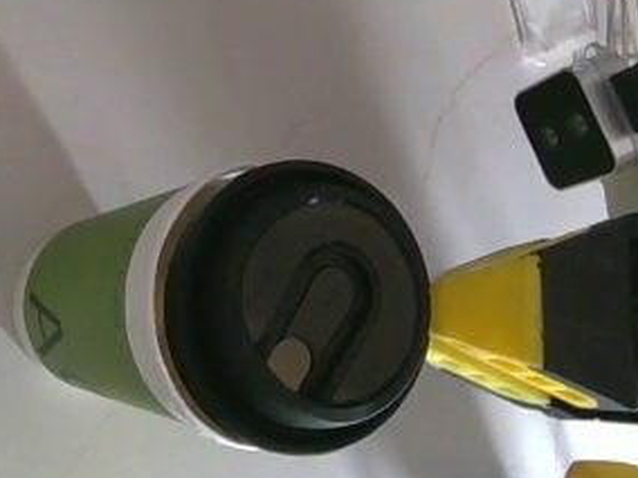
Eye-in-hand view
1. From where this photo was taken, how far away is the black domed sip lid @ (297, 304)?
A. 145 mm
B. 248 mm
B.
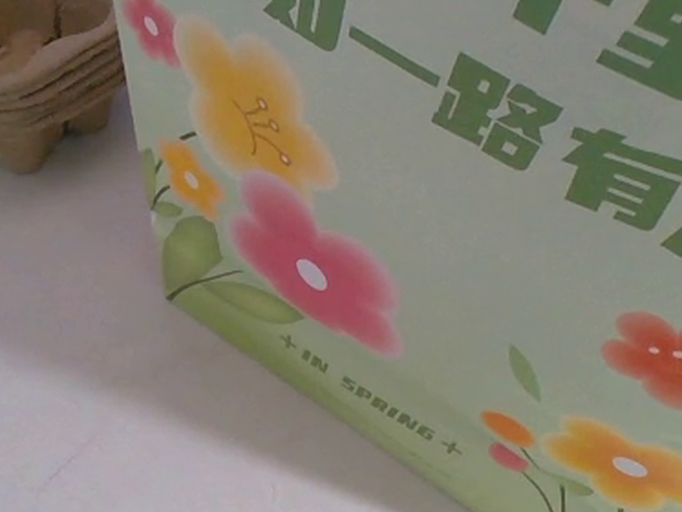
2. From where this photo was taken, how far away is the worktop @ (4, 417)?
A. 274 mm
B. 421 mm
A.
